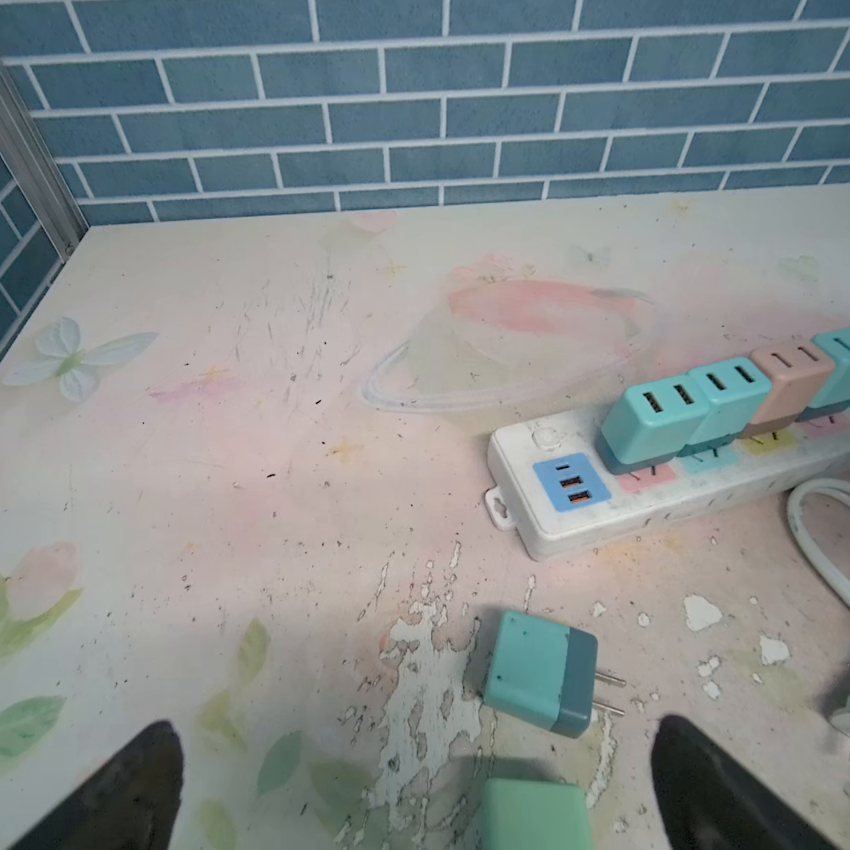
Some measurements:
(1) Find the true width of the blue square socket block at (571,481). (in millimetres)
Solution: roughly 33 millimetres
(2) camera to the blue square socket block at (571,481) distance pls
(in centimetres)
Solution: It's roughly 28.1 centimetres from the lens.
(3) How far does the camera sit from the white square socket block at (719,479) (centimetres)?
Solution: I'd say 28.0 centimetres.
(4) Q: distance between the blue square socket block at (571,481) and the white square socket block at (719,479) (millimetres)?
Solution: That's roughly 86 millimetres.
